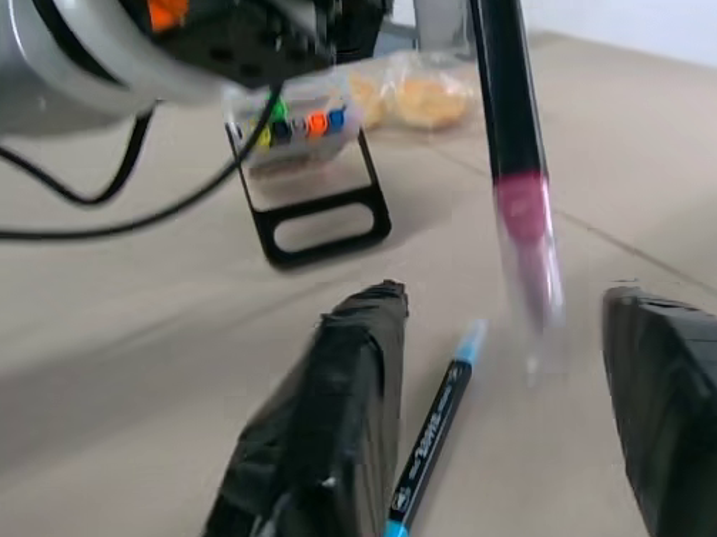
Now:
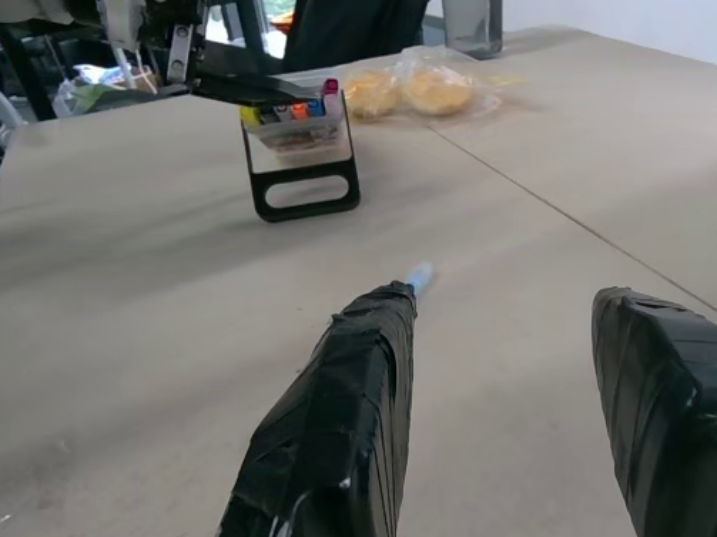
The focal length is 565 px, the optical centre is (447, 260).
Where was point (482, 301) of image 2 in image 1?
[564, 364]
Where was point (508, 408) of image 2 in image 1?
hidden
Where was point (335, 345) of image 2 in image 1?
on the gripper
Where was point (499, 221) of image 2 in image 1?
hidden
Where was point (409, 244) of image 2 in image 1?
[447, 290]
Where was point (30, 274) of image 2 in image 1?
out of view
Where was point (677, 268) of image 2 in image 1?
out of view
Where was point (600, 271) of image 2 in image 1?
hidden
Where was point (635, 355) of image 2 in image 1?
on the gripper
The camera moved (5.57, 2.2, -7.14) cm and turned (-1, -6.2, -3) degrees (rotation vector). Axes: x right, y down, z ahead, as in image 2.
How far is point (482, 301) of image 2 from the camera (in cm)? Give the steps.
Same point in image 1: (564, 364)
Lens distortion: small
With the camera's turn undone = (564, 364) rotated by (1, 6.2, 3) degrees = (623, 364)
Shift in x = 623 - 482 = 141 px
Pixels from centre = 623 - 447 = 176 px
Depth = (focal length × move right - pixels from centre × move ahead) / shift = (565 × 5.57 - 176 × (-7.14)) / 141 = (3147.05 - (-1256.64)) / 141 = 4403.69 / 141 = 31.2 cm
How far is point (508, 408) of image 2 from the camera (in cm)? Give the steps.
Same point in image 1: hidden, so can't triangulate
Depth ≈ 24.8 cm
